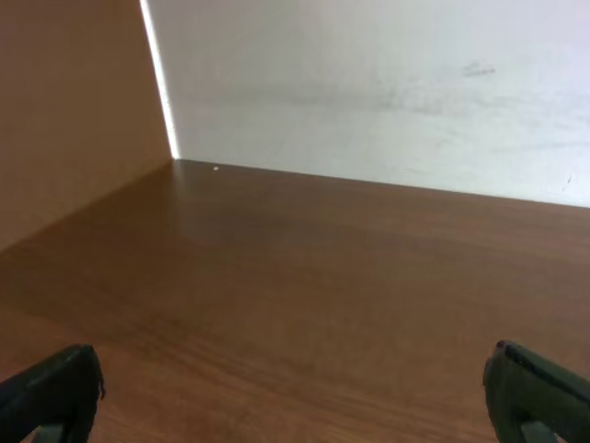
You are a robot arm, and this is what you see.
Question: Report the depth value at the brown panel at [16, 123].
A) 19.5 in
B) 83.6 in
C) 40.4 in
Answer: A)

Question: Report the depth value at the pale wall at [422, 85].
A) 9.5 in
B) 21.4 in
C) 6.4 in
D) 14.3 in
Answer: B)

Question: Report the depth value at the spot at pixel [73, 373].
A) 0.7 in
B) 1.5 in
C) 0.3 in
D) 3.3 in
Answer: D)

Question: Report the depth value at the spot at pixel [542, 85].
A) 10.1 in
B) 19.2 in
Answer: B)

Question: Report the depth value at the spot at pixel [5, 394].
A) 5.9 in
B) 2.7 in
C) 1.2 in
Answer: B)

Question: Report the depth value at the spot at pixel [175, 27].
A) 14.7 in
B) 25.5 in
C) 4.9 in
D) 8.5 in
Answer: B)

